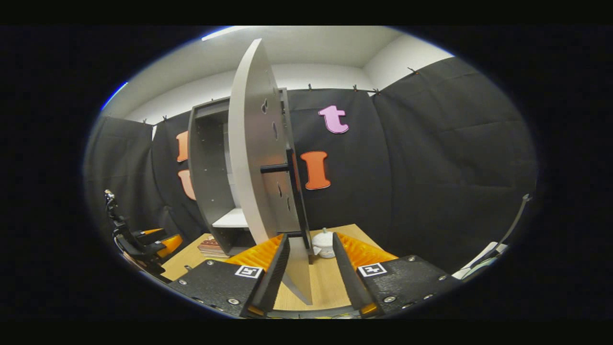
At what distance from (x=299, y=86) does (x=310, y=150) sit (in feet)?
3.85

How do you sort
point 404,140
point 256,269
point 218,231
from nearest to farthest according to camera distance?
1. point 256,269
2. point 218,231
3. point 404,140

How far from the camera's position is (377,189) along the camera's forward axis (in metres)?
1.13

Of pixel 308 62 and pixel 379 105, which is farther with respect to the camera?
pixel 308 62

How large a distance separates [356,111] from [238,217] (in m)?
1.22

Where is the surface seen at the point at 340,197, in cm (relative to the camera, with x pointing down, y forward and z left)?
(18.4, 112.7, -25.5)

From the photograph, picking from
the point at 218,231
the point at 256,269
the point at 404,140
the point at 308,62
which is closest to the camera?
the point at 256,269

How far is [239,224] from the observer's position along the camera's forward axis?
614 millimetres

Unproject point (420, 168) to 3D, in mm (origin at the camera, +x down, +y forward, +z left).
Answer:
(-64, 867, -806)

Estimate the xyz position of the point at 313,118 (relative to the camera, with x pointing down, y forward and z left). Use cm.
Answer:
(-50.2, 108.0, -5.2)

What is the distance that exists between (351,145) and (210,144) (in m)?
0.96

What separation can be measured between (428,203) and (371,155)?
0.62m

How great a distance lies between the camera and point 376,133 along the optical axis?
1.12 metres

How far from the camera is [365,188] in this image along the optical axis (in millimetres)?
1130

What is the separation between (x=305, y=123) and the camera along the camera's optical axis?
3.530 feet

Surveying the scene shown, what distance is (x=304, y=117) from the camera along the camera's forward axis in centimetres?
107.3

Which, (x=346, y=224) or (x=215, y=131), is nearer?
(x=215, y=131)

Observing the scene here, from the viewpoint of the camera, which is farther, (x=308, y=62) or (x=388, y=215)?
(x=308, y=62)

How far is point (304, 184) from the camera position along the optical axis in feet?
3.62

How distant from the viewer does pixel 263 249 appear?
11.0 centimetres

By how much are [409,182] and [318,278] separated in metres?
0.96

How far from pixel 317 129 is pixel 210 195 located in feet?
2.88

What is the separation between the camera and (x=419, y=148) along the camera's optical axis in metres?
0.84
